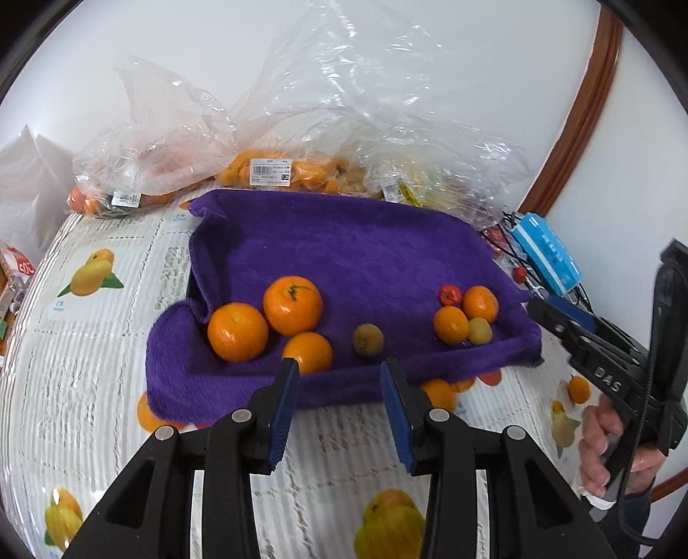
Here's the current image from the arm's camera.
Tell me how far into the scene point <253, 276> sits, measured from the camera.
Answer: From where the picture was taken, point <253, 276> is about 9 inches away.
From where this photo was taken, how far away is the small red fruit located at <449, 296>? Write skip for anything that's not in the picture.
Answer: The z-distance from the camera to the small red fruit located at <449, 296> is 10 inches.
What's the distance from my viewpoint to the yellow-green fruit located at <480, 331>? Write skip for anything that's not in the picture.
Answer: The yellow-green fruit located at <480, 331> is at a depth of 9 inches.
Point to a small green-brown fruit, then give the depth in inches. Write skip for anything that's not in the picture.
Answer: <368, 340>, 7 inches
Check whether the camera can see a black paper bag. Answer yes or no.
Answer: No.
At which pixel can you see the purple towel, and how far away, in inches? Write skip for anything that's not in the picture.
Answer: <344, 250>, 11 inches
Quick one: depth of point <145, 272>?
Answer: The depth of point <145, 272> is 8 inches.
